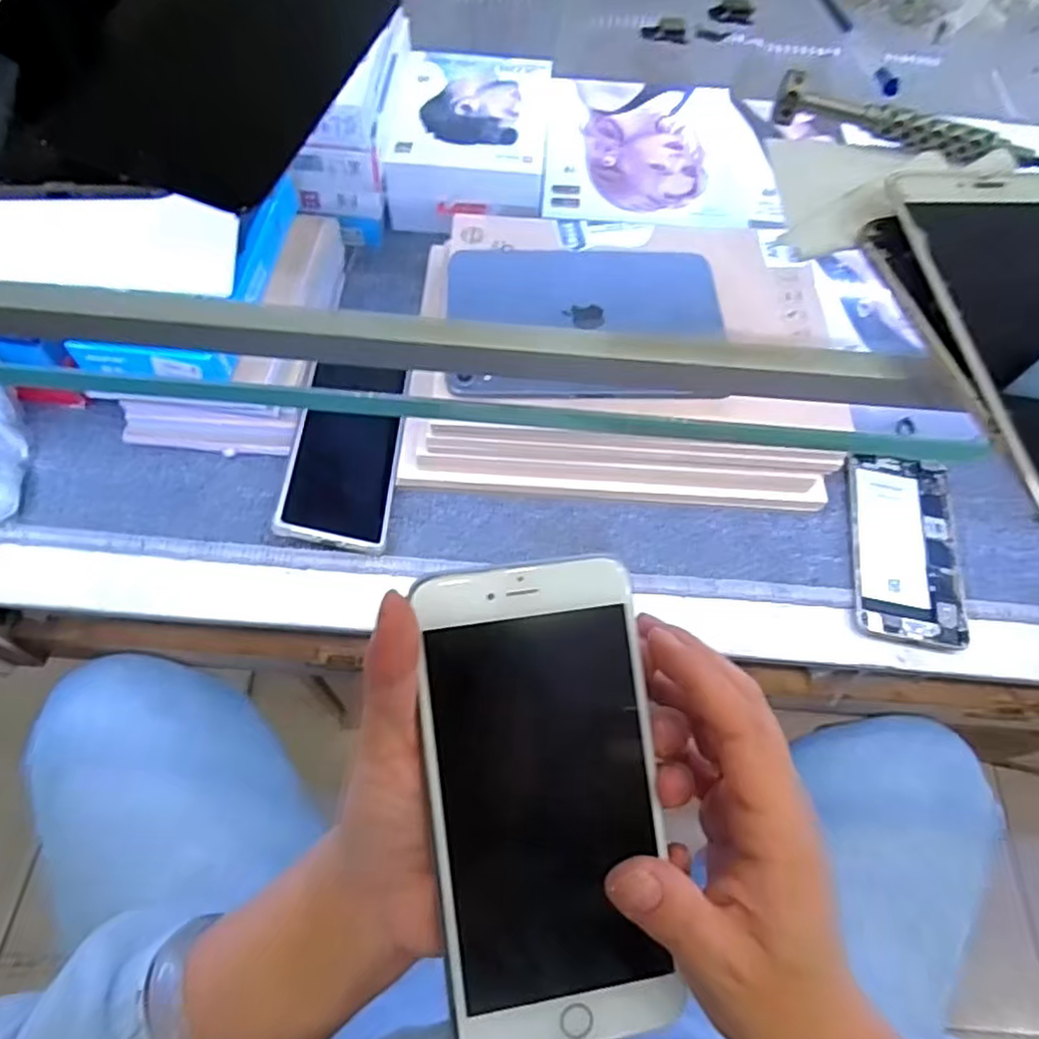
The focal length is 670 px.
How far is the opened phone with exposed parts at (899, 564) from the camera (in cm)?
49.6
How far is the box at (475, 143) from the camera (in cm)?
62.9
